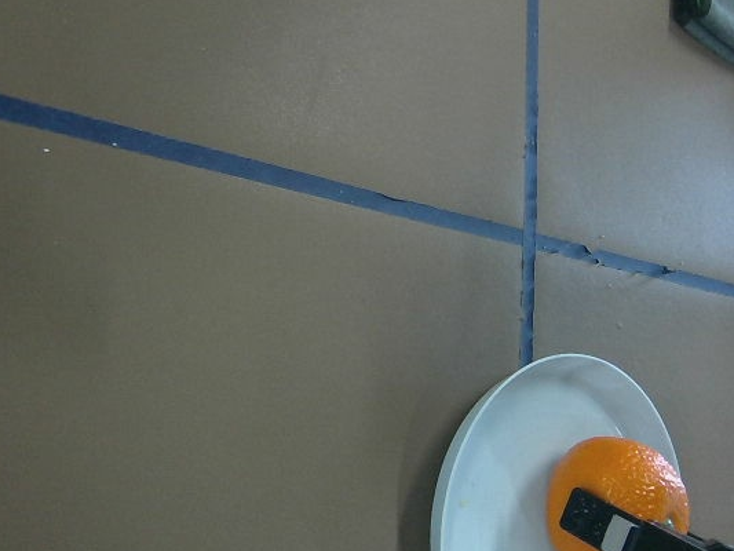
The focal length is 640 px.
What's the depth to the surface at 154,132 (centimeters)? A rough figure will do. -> 27
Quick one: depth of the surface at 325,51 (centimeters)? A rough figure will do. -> 32
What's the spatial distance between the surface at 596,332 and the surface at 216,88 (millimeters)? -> 270
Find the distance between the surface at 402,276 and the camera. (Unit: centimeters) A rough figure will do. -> 33
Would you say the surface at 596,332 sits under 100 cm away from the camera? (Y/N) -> Y.
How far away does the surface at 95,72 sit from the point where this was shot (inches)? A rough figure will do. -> 10
